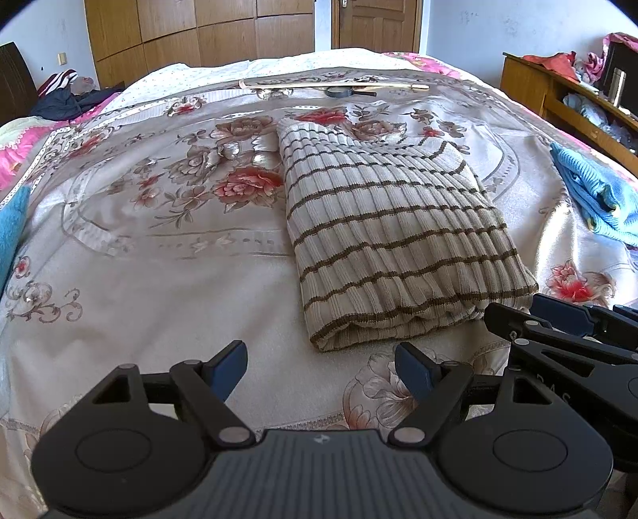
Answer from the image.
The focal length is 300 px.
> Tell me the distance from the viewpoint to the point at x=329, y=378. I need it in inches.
Roughly 6.7 in
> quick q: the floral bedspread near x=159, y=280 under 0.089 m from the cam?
No
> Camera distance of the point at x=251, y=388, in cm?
Roughly 16.3 cm
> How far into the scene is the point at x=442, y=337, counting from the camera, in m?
Roughly 0.187 m
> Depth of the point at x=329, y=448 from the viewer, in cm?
Roughly 5.3 cm
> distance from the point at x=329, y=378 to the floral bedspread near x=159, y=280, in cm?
Roughly 15.7 cm
